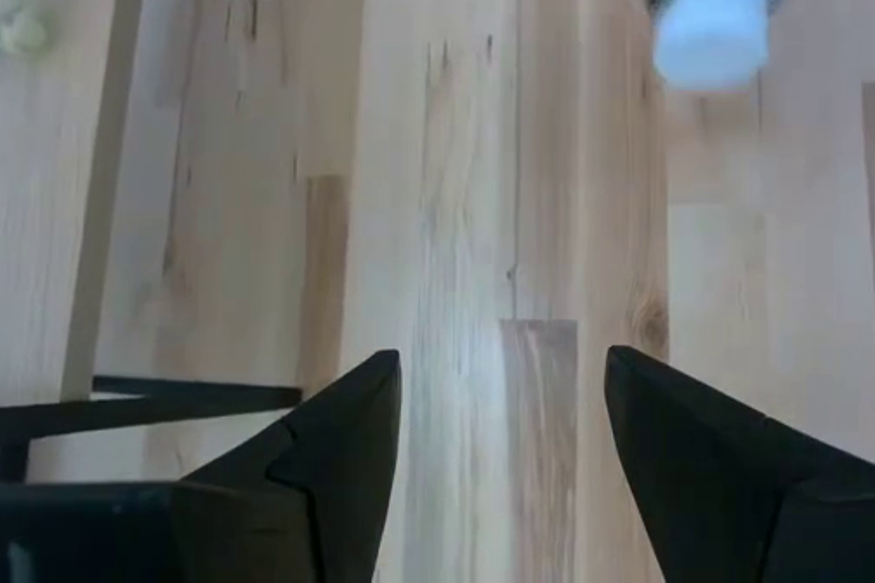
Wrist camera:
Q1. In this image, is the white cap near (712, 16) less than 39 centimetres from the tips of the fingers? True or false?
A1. true

